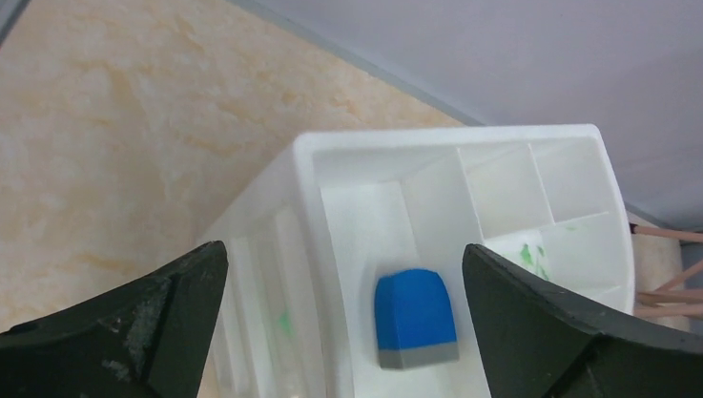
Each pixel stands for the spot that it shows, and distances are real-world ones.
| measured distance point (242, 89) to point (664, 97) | 550 mm. |
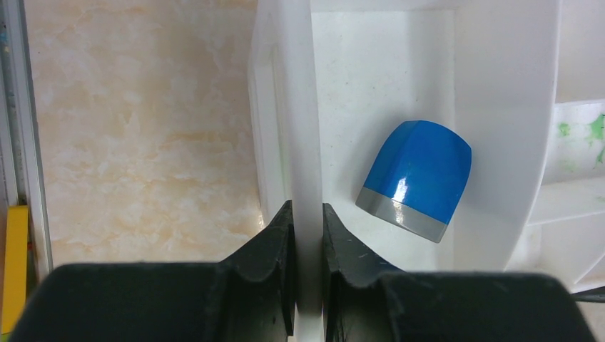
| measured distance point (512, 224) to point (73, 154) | 382 mm. |
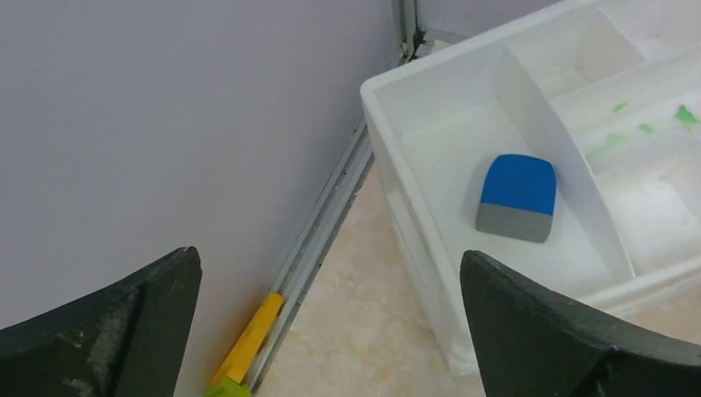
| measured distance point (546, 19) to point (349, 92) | 337 mm. |
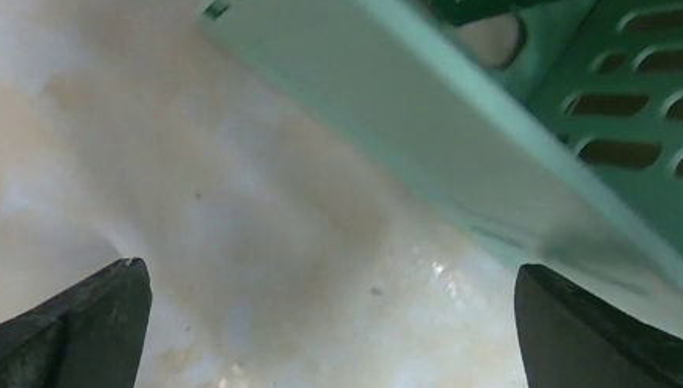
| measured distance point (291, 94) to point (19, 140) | 63 mm. |
